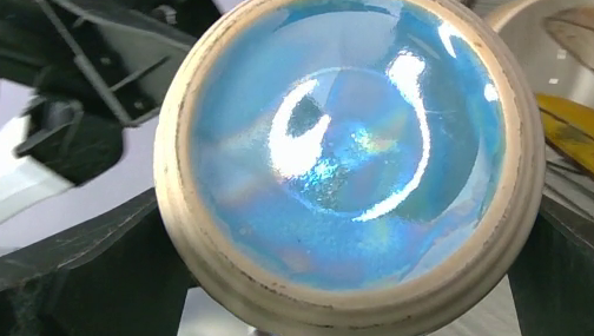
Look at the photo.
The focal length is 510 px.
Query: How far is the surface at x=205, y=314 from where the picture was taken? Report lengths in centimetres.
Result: Around 84.3 cm.
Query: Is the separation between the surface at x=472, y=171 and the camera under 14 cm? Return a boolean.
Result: True
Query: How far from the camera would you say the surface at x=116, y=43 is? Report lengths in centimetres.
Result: Estimated at 27.7 cm.
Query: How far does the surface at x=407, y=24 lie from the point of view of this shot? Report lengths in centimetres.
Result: Estimated at 10.7 cm.
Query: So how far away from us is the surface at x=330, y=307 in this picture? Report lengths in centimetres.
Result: That's 9.4 cm.
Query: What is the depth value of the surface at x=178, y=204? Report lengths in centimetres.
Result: Roughly 10.4 cm from the viewpoint.
